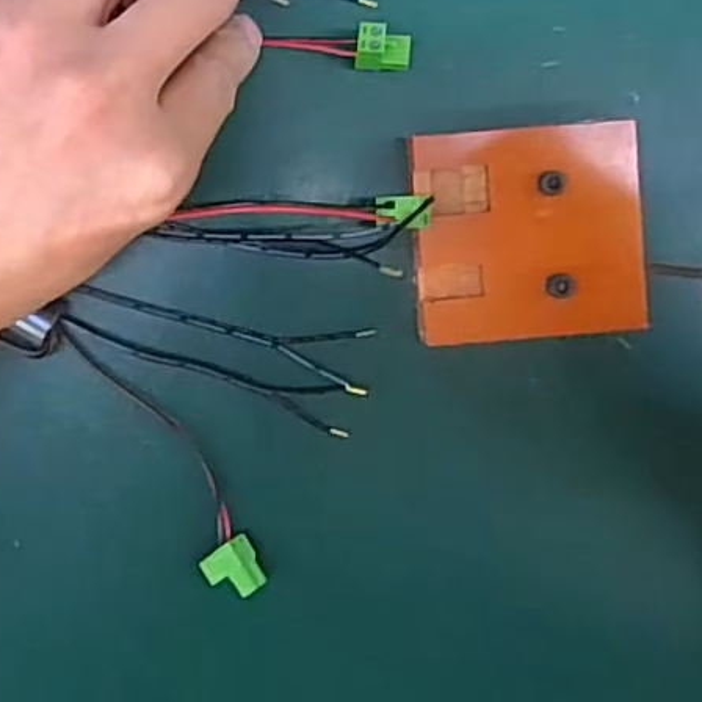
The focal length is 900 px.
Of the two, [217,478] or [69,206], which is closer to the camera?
[69,206]

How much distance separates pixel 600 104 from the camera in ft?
1.071

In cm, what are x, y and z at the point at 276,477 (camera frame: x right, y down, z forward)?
(-2.8, 4.4, 32.8)

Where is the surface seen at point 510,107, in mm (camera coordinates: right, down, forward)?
(55, -86, 323)

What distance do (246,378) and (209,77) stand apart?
0.112 m

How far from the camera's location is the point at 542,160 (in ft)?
1.042

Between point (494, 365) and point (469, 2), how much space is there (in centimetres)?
12.8

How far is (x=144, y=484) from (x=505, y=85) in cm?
19.1

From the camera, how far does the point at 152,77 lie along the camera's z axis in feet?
0.726

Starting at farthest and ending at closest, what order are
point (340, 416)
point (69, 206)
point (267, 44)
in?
point (340, 416) > point (267, 44) > point (69, 206)

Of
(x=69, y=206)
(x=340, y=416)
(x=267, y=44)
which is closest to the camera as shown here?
(x=69, y=206)

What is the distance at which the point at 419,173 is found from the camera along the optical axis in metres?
0.314

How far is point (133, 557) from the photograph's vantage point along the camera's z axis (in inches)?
12.91

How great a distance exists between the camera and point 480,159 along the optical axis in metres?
0.316

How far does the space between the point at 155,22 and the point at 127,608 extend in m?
0.211

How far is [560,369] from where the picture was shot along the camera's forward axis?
0.340 metres

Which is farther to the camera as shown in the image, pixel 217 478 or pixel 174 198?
pixel 217 478

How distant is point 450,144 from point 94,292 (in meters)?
0.133

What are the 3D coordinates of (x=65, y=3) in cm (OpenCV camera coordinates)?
(-7.4, -9.0, 21.8)

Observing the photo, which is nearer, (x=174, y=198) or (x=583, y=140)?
(x=174, y=198)

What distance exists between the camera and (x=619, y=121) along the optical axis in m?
0.318

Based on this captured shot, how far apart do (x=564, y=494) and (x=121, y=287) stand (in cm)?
17.4

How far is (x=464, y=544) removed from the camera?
336 millimetres
